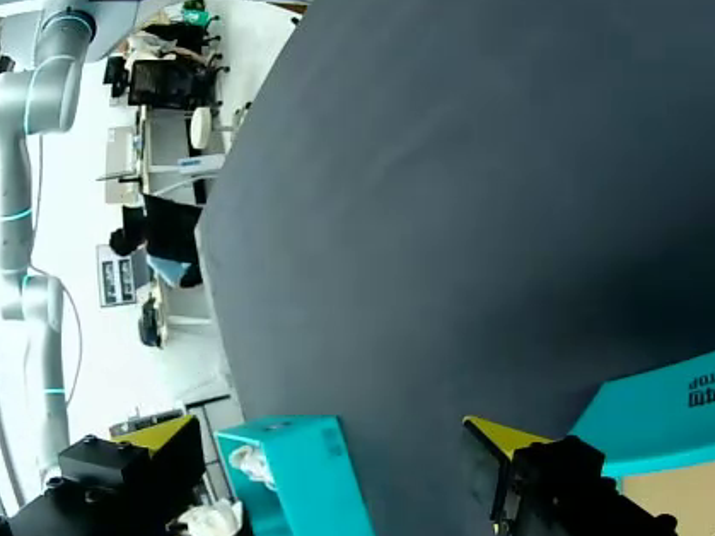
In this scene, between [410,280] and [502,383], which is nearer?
[502,383]

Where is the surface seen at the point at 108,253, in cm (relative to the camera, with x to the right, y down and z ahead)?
(-228.5, -16.4, 275.8)

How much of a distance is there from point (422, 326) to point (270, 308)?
1.341ft

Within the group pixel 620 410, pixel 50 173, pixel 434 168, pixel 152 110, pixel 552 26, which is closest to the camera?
pixel 620 410

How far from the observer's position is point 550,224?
0.274 meters

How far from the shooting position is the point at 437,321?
0.385 m

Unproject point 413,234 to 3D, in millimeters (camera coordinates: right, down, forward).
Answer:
(63, -38, 402)

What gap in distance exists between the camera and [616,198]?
22.4cm

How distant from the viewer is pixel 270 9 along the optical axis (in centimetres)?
227.8

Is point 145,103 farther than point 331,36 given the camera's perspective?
Yes

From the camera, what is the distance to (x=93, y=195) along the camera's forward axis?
2881mm

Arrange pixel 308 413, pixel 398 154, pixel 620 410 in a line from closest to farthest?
pixel 620 410 < pixel 398 154 < pixel 308 413

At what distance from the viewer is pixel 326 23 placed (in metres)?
0.477

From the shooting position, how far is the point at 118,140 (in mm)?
3262

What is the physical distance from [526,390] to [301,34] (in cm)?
62.9

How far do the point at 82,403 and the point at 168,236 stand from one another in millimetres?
1761

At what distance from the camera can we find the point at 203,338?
3108 millimetres

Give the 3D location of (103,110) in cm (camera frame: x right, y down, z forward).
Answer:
(-297.4, -195.2, 321.8)

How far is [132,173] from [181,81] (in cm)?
104.6

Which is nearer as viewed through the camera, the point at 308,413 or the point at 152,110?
the point at 308,413

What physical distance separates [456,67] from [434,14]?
0.079 meters

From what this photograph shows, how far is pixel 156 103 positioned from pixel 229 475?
10.809ft

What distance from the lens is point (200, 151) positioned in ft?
11.404
